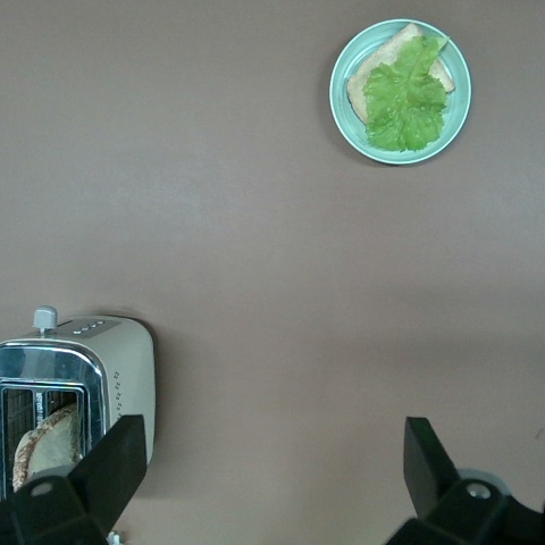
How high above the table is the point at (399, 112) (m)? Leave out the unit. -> 0.030
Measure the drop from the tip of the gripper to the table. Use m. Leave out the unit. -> 0.504
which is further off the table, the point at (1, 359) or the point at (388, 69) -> point at (1, 359)
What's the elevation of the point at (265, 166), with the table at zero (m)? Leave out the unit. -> 0.000
